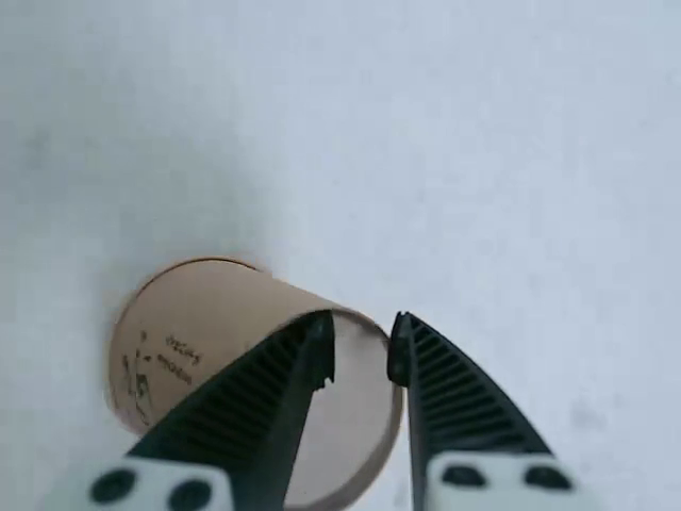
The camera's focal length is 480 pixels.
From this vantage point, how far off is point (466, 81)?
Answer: Around 0.192 metres.
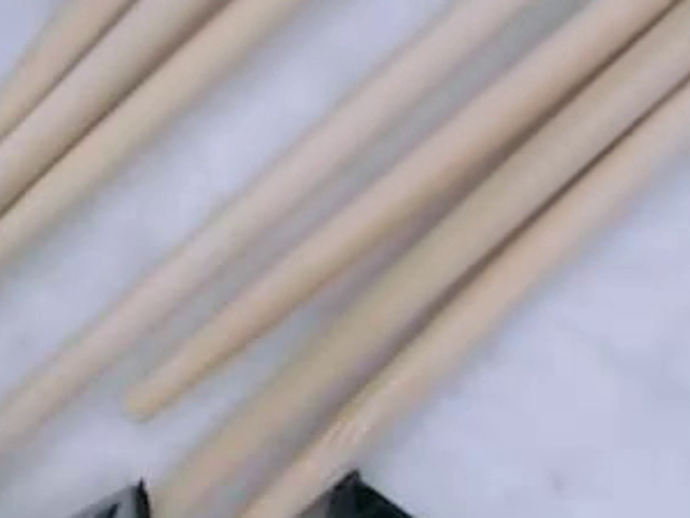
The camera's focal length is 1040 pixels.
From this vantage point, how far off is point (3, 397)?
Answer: Around 0.145 metres.
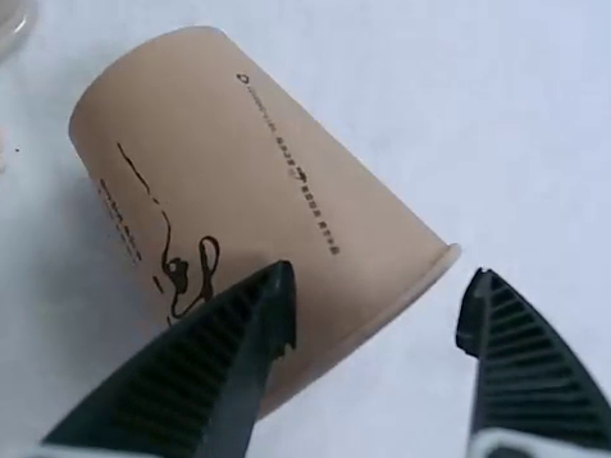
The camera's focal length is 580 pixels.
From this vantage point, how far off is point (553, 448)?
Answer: Around 0.081 metres.
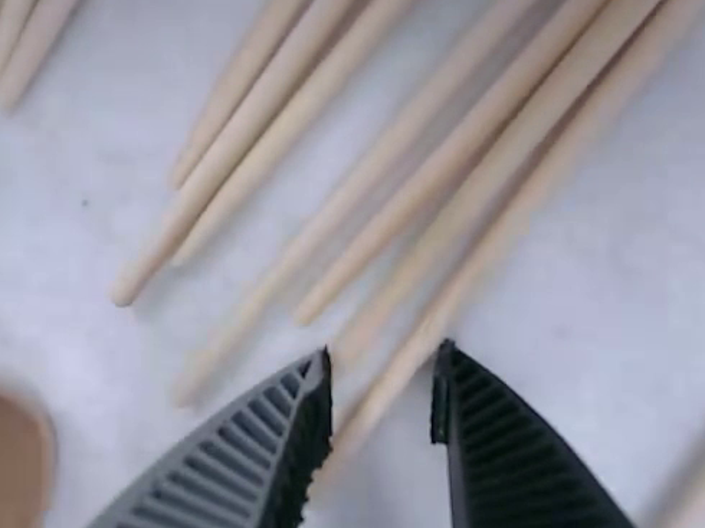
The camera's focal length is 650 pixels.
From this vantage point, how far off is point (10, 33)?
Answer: Around 0.150 metres.
